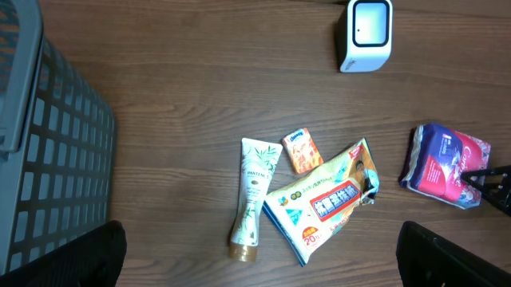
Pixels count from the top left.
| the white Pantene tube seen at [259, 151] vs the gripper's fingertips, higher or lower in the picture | Higher |
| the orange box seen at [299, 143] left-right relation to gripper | Right |
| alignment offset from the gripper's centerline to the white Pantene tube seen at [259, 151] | 0.6 cm to the right, 15.2 cm down |
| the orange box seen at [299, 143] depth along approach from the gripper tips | 36.4 cm |
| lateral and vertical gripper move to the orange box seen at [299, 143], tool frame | 7.9 cm to the right, 14.0 cm down |
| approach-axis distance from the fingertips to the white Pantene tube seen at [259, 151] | 35.5 cm |
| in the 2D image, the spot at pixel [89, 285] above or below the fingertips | Below |
